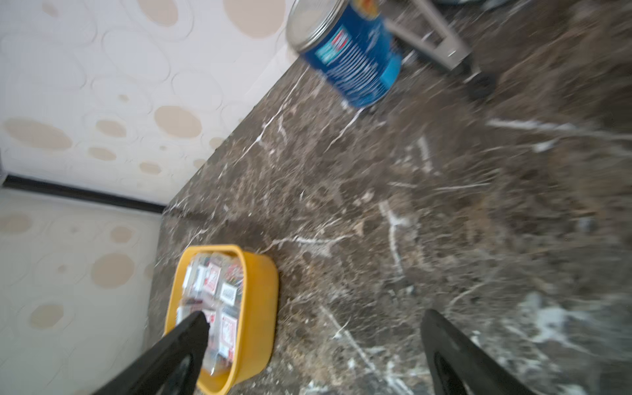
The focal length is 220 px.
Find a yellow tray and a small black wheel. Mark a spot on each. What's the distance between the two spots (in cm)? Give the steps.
Yellow tray: at (257, 316), depth ≈ 27.5 cm
Small black wheel: at (481, 85), depth ≈ 19.4 cm
Difference in the image plane ≈ 31.6 cm
Depth difference = 27.5 - 19.4 = 8.1 cm
Total distance = √(difference in the image plane² + depth difference²) = √(31.6² + 8.1²) = 32.6 cm
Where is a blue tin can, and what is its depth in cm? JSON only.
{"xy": [336, 32], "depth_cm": 19.8}
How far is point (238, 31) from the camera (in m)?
0.42
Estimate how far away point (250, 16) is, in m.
0.40
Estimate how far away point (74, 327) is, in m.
0.61
